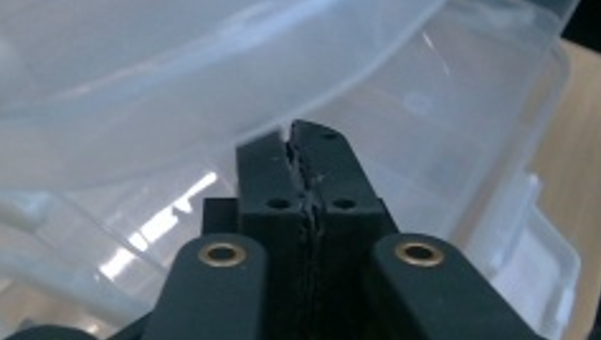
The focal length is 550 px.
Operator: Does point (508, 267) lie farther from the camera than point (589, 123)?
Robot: no
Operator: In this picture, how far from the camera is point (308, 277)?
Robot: 0.089 metres
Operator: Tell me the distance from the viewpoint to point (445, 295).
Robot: 0.070 metres
